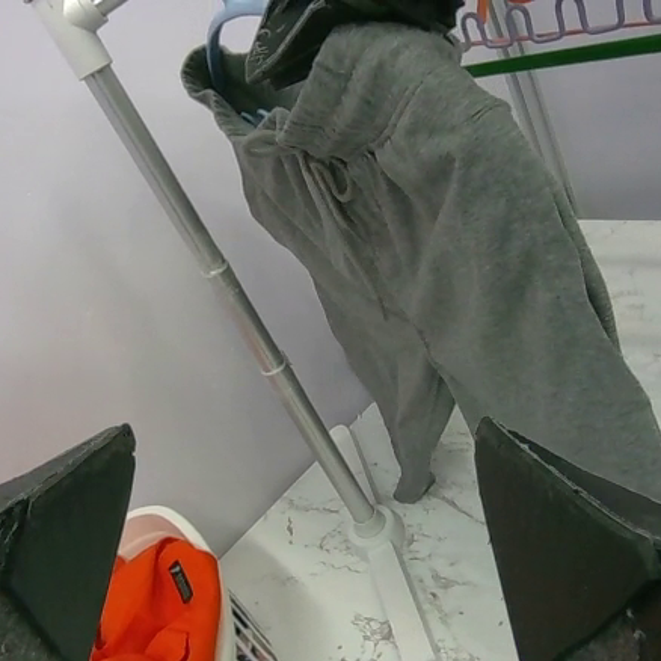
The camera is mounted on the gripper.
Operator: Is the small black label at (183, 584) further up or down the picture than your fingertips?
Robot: Down.
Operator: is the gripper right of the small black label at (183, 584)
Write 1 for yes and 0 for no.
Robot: 1
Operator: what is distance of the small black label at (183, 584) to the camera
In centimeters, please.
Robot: Around 49.7 cm.
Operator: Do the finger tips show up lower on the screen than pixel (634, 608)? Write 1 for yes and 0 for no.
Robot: 0.
